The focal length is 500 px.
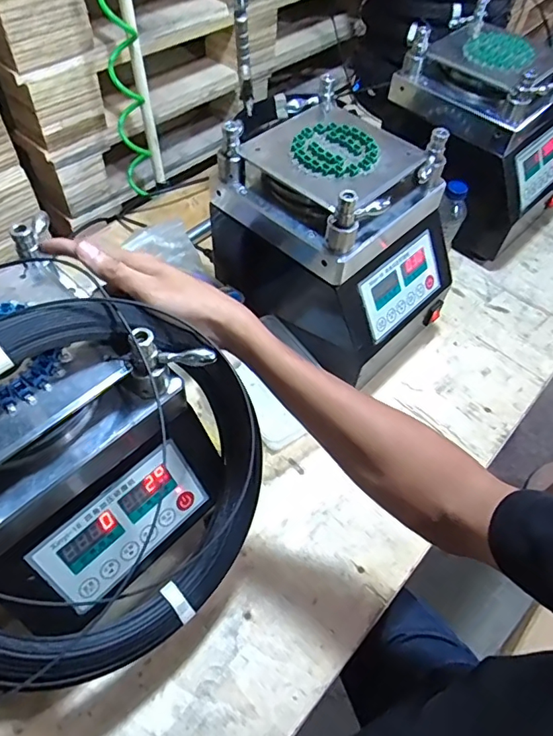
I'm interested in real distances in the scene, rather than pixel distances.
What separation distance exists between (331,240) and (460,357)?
0.349 m

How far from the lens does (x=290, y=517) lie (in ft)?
2.031

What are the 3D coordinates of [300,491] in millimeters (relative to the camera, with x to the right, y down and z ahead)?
(31, 159, 640)

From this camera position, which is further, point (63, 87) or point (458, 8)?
point (458, 8)

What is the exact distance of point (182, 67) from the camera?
3.633 ft

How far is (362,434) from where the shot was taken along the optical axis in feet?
1.331

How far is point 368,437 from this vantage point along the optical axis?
15.93 inches

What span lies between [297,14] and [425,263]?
1055 millimetres

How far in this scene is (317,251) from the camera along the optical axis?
0.562 m

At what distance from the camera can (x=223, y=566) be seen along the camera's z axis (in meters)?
0.499

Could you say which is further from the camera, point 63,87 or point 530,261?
point 530,261

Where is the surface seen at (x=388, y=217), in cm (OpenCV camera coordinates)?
(13.3, -18.0, 58.9)

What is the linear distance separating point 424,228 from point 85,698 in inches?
26.87

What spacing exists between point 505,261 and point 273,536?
2.174ft

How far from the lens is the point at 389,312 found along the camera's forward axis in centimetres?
64.8

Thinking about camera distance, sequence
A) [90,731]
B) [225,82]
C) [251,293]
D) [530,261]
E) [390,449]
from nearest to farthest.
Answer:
1. [390,449]
2. [90,731]
3. [251,293]
4. [530,261]
5. [225,82]

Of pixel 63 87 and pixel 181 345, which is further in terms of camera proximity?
pixel 63 87

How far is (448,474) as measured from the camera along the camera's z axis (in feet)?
1.278

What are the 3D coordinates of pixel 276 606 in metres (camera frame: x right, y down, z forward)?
(0.000, 0.270, 0.560)

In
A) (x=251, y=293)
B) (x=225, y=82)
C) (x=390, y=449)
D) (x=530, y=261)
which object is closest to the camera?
(x=390, y=449)

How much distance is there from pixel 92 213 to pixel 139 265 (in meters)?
0.651

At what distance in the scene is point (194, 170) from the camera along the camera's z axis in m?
1.133

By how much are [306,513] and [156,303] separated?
0.349 metres
